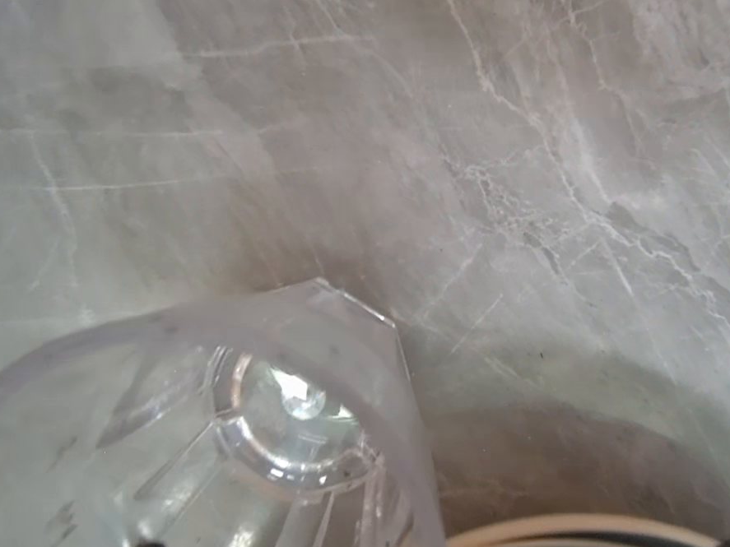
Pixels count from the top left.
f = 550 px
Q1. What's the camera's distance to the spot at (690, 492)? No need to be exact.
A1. about 167 mm

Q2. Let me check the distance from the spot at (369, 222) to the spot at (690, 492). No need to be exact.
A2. about 131 mm

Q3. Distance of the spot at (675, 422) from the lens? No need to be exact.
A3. about 164 mm

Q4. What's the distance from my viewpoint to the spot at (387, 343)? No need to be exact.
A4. about 173 mm

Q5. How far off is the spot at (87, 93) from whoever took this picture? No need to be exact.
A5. about 176 mm

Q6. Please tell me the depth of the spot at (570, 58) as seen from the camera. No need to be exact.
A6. about 155 mm

